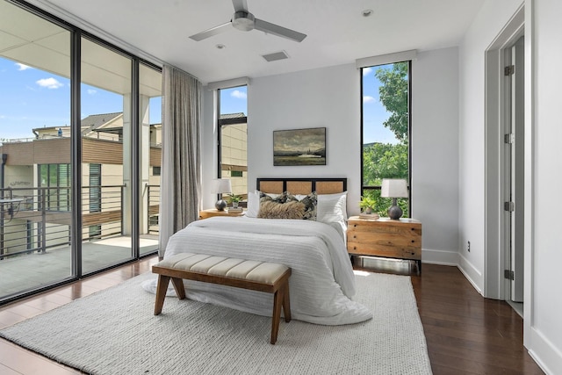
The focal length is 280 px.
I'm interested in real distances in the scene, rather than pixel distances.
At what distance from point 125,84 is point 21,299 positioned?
2972 millimetres

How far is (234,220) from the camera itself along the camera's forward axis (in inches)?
120

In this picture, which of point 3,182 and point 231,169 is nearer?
point 3,182

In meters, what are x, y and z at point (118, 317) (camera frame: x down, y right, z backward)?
(1.05, -1.31, -2.25)

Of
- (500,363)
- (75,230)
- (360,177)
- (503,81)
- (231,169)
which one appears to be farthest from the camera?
(231,169)

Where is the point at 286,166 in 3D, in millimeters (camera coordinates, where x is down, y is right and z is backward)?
(-345, 94, -4582)

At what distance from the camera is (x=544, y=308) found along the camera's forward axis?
1665 millimetres

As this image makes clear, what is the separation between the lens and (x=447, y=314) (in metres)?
2.32

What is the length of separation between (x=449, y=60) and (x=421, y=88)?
47cm

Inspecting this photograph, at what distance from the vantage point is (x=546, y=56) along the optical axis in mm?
1644

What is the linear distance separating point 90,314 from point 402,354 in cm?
239

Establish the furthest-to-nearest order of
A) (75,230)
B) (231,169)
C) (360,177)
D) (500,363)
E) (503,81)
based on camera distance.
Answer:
1. (231,169)
2. (360,177)
3. (75,230)
4. (503,81)
5. (500,363)

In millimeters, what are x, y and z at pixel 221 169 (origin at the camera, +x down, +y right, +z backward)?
(-328, -1108, -5227)

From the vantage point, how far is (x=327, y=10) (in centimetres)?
290

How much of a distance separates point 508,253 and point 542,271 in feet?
3.37

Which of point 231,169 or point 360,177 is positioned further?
point 231,169

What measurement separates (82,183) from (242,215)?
6.67 ft

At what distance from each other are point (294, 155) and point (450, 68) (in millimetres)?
2424

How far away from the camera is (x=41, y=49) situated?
10.7 ft

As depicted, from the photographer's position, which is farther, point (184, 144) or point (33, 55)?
point (184, 144)

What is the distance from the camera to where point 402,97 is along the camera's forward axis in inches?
160

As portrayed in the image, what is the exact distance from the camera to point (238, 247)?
241cm

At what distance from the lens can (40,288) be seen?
2791mm
